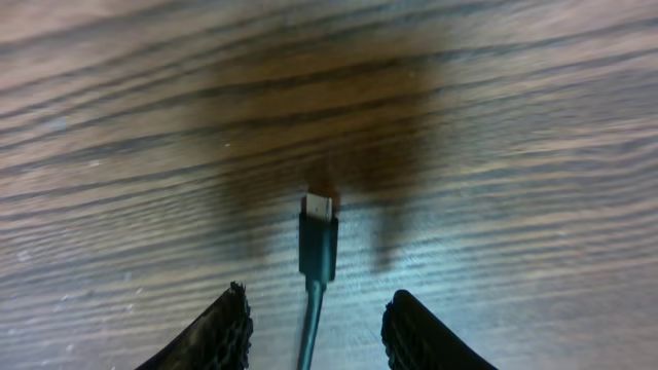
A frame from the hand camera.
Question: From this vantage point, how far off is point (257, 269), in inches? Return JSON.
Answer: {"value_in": 4.3}

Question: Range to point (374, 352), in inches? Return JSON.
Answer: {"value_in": 4.8}

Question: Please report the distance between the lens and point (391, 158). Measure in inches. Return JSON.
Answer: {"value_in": 3.7}

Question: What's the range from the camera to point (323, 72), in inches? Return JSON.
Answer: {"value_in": 3.4}

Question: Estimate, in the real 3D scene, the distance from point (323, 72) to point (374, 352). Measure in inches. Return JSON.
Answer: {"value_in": 3.9}

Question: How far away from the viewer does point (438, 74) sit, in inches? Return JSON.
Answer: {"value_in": 3.3}

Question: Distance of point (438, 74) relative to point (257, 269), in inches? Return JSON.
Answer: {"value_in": 3.2}

